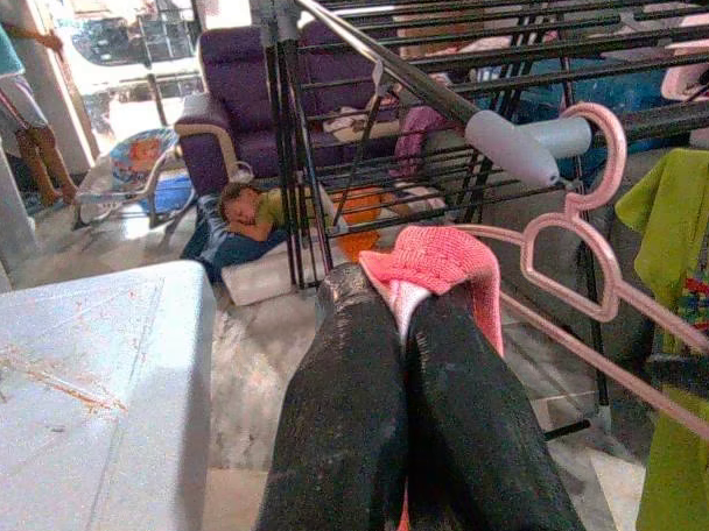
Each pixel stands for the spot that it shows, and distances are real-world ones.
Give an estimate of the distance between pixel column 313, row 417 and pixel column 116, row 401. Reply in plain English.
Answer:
Straight-line distance, pixel column 313, row 417 to pixel column 116, row 401: 27.8 cm.
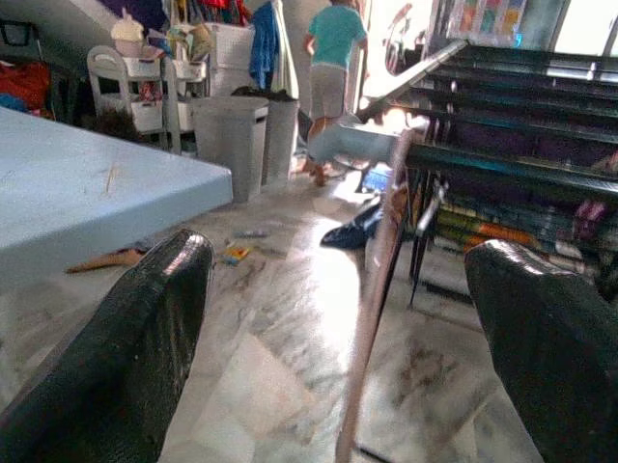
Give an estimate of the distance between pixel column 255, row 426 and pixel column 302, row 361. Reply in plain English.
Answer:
Straight-line distance, pixel column 255, row 426 to pixel column 302, row 361: 24.7 cm.
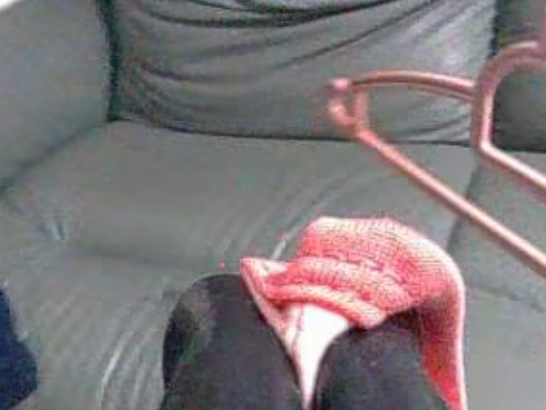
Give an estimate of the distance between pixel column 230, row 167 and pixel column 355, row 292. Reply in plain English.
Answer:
Straight-line distance, pixel column 230, row 167 to pixel column 355, row 292: 85.2 cm.
